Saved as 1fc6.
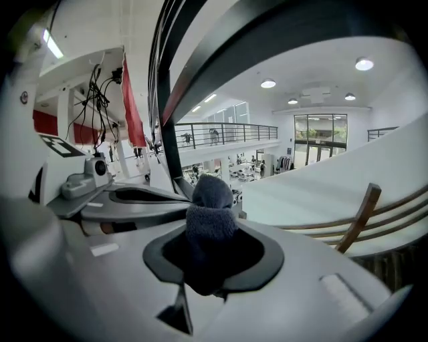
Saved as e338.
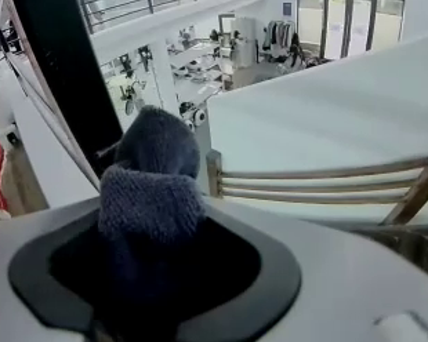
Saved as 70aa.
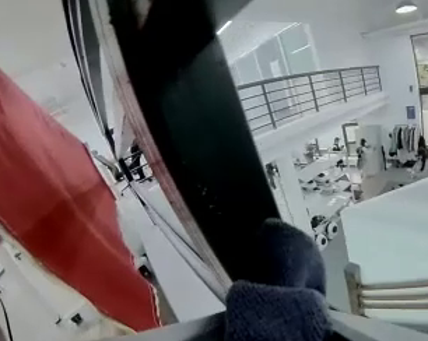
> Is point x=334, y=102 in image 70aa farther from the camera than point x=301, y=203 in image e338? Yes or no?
Yes.
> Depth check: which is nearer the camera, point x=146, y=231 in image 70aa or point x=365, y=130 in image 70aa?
Point x=146, y=231 in image 70aa.
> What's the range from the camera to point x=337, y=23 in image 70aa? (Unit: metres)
4.44 m.
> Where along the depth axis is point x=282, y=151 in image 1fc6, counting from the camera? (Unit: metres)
6.57 m.
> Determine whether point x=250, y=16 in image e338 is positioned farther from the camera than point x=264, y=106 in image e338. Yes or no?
Yes.
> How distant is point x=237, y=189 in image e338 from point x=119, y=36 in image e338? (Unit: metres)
2.76 m.
